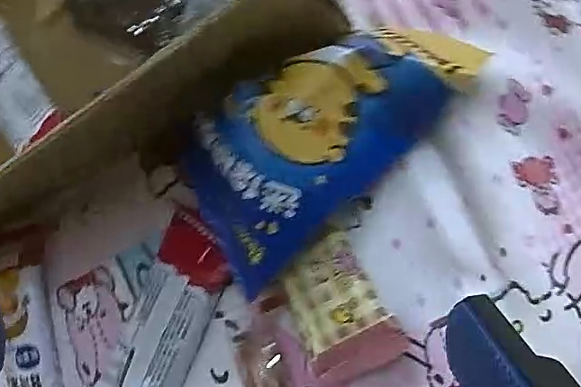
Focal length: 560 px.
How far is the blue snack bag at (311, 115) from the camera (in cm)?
19.0
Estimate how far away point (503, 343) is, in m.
0.086
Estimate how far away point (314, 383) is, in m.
0.192
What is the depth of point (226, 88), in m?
0.205
